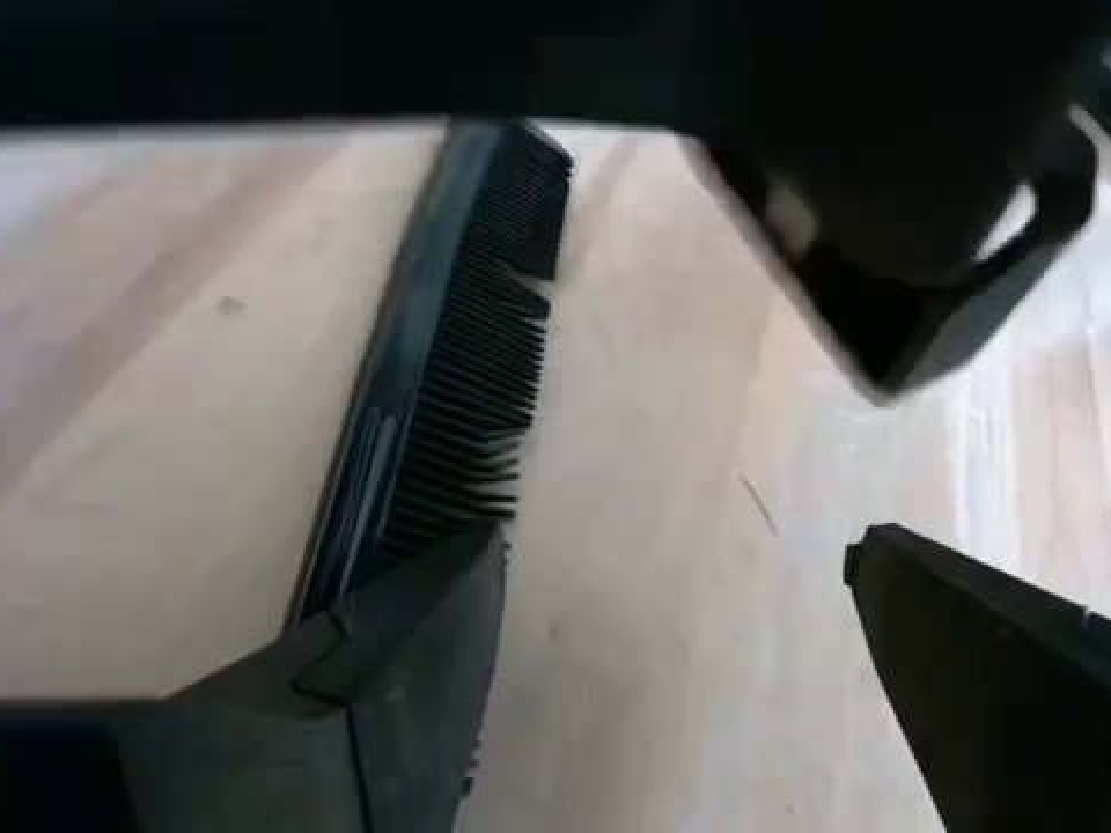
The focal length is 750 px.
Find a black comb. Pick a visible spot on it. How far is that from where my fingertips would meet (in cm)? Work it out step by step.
Where the fingertips would meet: pixel (678, 547), depth: about 10.9 cm
Black comb: pixel (422, 475), depth: about 10.5 cm
Ahead = object depth - fingertip depth = 10.5 - 10.9 = -0.4 cm
Right of the fingertips: about -3.6 cm
Down from the fingertips: about -1.1 cm
Straight-line distance = sqrt(ahead^2 + right^2 + down^2) = sqrt((-0.4)^2 + (-3.6)^2 + (-1.1)^2) = 3.8 cm
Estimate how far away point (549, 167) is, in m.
0.142
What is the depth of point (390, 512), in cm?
10.0
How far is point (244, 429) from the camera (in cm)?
9.6
